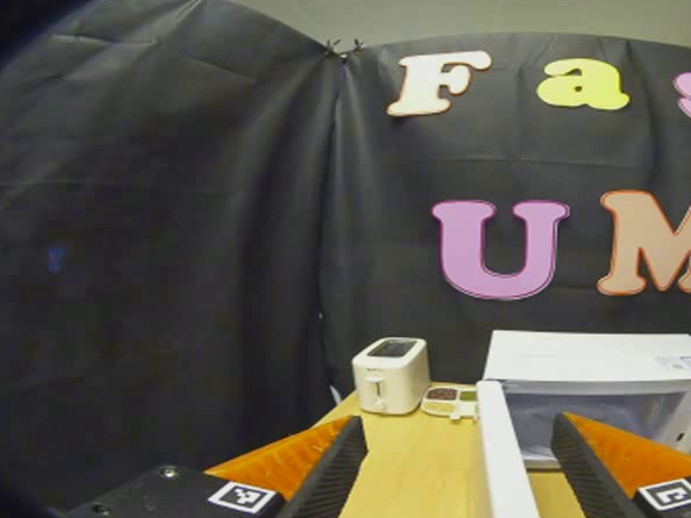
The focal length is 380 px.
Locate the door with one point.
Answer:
(509,490)

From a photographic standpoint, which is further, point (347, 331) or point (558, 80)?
point (347, 331)

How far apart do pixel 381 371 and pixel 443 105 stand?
2.139ft

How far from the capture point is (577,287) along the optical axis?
0.649 meters

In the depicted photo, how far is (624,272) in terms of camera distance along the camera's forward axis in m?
0.590

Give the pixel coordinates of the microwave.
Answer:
(631,391)

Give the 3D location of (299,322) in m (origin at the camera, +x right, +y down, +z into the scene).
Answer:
(-0.117, 0.170, 0.888)

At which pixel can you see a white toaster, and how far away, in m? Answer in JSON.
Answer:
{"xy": [390, 375], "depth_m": 0.634}

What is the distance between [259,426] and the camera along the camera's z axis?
2.519 feet

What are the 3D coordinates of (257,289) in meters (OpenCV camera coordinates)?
(-0.194, 0.071, 0.787)

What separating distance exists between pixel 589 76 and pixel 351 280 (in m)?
0.771

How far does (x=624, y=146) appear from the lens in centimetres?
58.3

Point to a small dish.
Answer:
(448, 400)

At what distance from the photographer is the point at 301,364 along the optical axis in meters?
0.887

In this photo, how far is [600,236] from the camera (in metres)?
0.623

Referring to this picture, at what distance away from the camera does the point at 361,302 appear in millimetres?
864

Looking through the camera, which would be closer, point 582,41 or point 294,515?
point 294,515

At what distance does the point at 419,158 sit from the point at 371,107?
7.82 inches

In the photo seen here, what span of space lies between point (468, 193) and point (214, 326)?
1.989ft

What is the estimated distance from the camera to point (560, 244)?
0.661 meters
